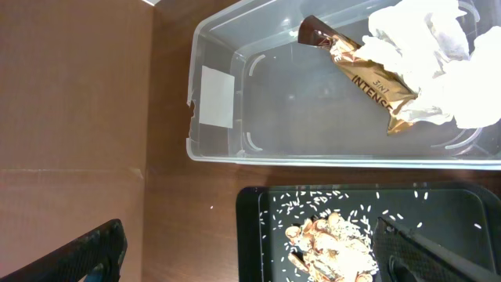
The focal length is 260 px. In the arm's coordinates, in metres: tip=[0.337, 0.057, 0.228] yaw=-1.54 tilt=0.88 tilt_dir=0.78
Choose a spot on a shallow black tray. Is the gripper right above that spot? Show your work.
Shallow black tray: at (459, 204)
Spot straight below the gripper: (386, 198)
Gap right in the image: about 0.062 m
Gap up in the image: about -0.003 m
Image right, in the arm's axes = (cos(yaw), sin(yaw)) = (cos(-1.54), sin(-1.54)) = (0.031, -1.000)
Image up, in the arm's axes = (-sin(yaw), cos(yaw)) = (1.000, 0.031)
Move = gap right * image right + gap up * image up = 0.062 * (0.031, -1.000) + (-0.003) * (1.000, 0.031) = (-0.001, -0.062) m
New position = tip + move = (0.337, 0.057) + (-0.001, -0.062) = (0.336, -0.005) m
Length of the move = sqrt((-0.001)^2 + (-0.062)^2) = 0.062 m
Lined up (within 0.02 m)? 0.062 >= 0.02, so no
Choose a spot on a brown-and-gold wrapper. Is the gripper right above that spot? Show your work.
Brown-and-gold wrapper: at (378, 81)
Spot straight below the gripper: (386, 198)
Gap right in the image: about 0.007 m (measured in the arm's xy plane; from this camera angle, the point appears left of the landing spot)
Gap up in the image: about 0.119 m
Image right, in the arm's axes = (cos(yaw), sin(yaw)) = (cos(-1.54), sin(-1.54)) = (0.031, -1.000)
Image up, in the arm's axes = (-sin(yaw), cos(yaw)) = (1.000, 0.031)
Move = gap right * image right + gap up * image up = 0.007 * (0.031, -1.000) + 0.119 * (1.000, 0.031) = (0.119, -0.003) m
New position = tip + move = (0.337, 0.057) + (0.119, -0.003) = (0.456, 0.054) m
Length of the move = sqrt(0.119^2 + (-0.003)^2) = 0.119 m
Lined up (within 0.02 m)? 0.119 >= 0.02, so no
